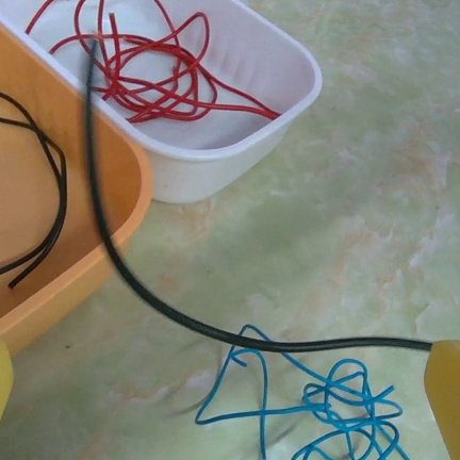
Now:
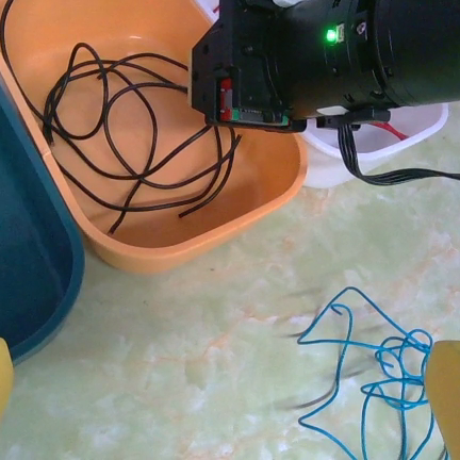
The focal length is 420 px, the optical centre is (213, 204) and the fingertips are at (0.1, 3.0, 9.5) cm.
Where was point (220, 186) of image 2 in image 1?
[61, 228]
